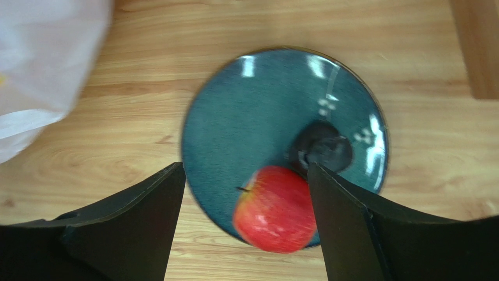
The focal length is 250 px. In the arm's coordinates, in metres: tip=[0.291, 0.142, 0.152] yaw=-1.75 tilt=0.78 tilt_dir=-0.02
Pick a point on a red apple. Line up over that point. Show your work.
Red apple: pixel (274, 209)
Spot straight below the gripper: (265, 141)
Offset right in the image: about 0.014 m
Offset up in the image: about -0.049 m
Image right, in the arm's axes = (cos(yaw), sin(yaw)) = (cos(-1.75), sin(-1.75)) = (-0.178, -0.984)
Image up, in the arm's axes = (-sin(yaw), cos(yaw)) = (0.984, -0.178)
Move = offset right * image right + offset up * image up = 0.014 * (-0.178, -0.984) + (-0.049) * (0.984, -0.178) = (-0.051, -0.005) m
Target = tip + move = (0.291, 0.142) + (-0.051, -0.005) = (0.240, 0.137) m
Distance to move = sqrt((-0.051)^2 + (-0.005)^2) = 0.051 m
Lined up before the move (within 0.02 m)? 0.051 >= 0.02, so no
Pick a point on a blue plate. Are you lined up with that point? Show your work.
Blue plate: pixel (234, 111)
Spot straight below the gripper: (265, 141)
Offset right in the image: about -0.033 m
Offset up in the image: about 0.034 m
Image right, in the arm's axes = (cos(yaw), sin(yaw)) = (cos(-1.75), sin(-1.75)) = (-0.178, -0.984)
Image up, in the arm's axes = (-sin(yaw), cos(yaw)) = (0.984, -0.178)
Move = offset right * image right + offset up * image up = -0.033 * (-0.178, -0.984) + 0.034 * (0.984, -0.178) = (0.039, 0.026) m
Target = tip + move = (0.291, 0.142) + (0.039, 0.026) = (0.330, 0.168) m
Distance to move = sqrt(0.039^2 + 0.026^2) = 0.047 m
Lined up (within 0.02 m)? 0.047 >= 0.02, so no
